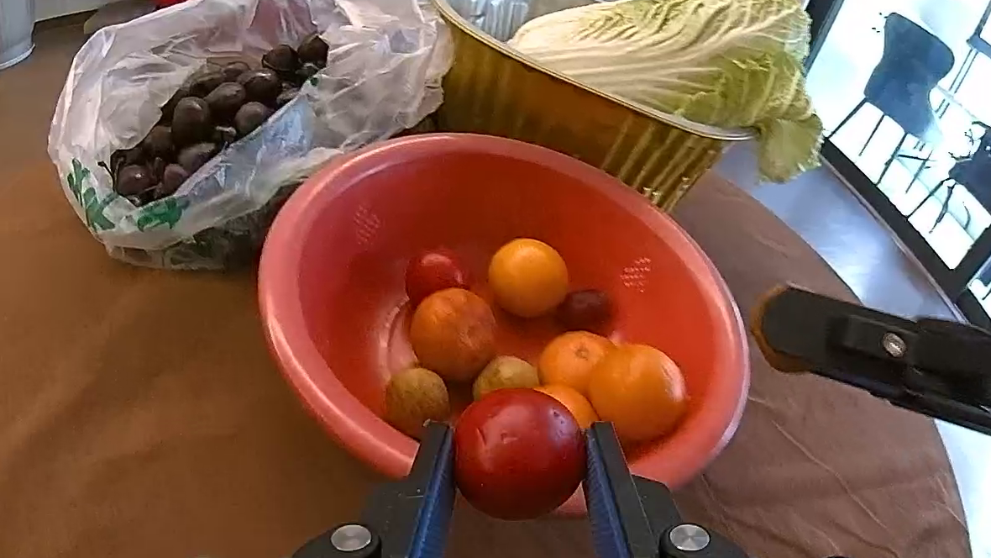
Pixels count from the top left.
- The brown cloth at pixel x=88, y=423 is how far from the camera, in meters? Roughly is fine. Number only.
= 0.15
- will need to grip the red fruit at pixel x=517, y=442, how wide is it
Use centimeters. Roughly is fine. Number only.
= 3
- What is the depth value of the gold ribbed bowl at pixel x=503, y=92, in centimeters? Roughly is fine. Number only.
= 27
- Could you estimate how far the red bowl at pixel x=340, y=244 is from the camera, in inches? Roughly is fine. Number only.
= 8
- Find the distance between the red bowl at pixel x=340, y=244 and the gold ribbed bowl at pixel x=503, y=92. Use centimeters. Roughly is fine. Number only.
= 13
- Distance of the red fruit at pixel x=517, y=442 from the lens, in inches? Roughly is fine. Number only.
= 4
